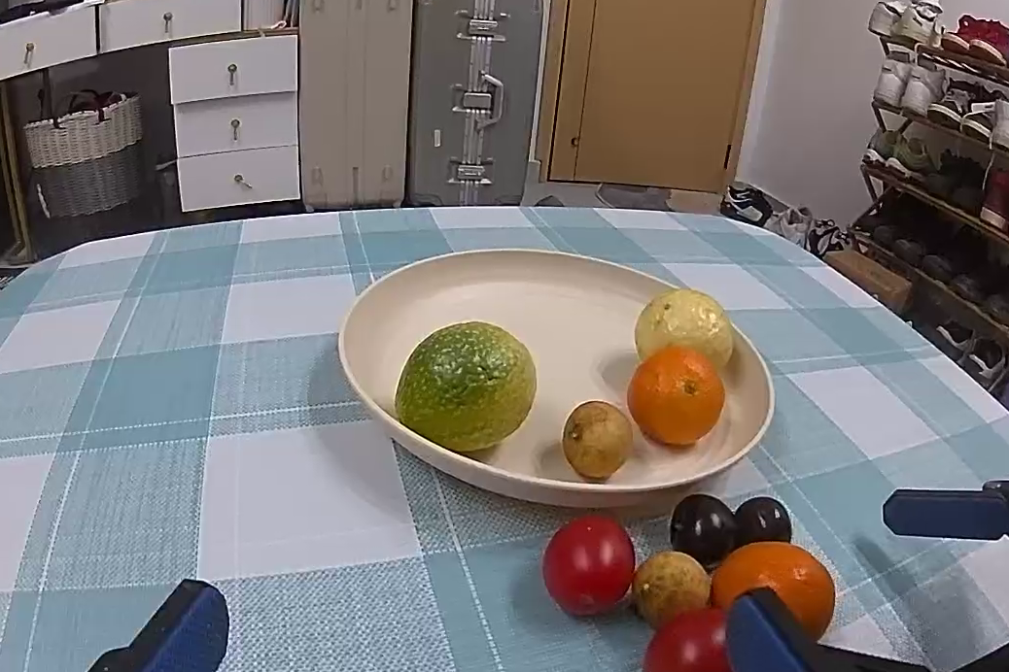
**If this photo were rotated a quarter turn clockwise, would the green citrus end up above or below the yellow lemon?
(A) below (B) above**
B

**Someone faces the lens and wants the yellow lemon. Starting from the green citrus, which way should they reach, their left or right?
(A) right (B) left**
B

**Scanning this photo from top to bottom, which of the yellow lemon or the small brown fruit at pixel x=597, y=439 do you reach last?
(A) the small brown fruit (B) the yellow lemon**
A

